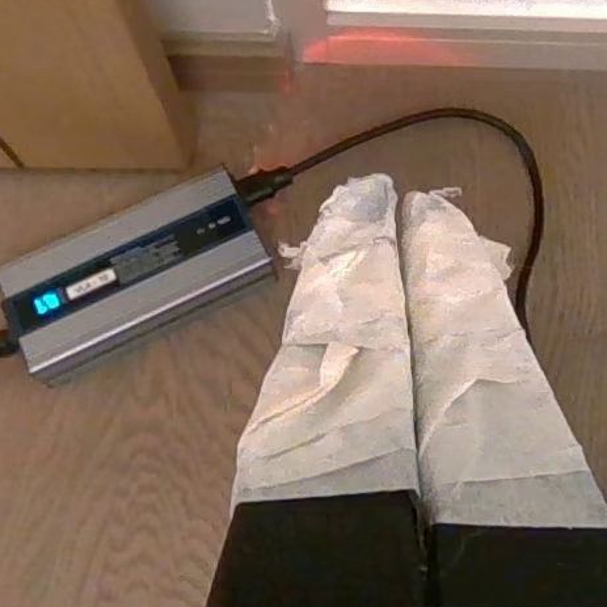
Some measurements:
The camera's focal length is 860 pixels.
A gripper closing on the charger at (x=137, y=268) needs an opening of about 109 mm.
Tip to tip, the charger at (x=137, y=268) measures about 230 mm.
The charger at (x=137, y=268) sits 750 mm from the camera.
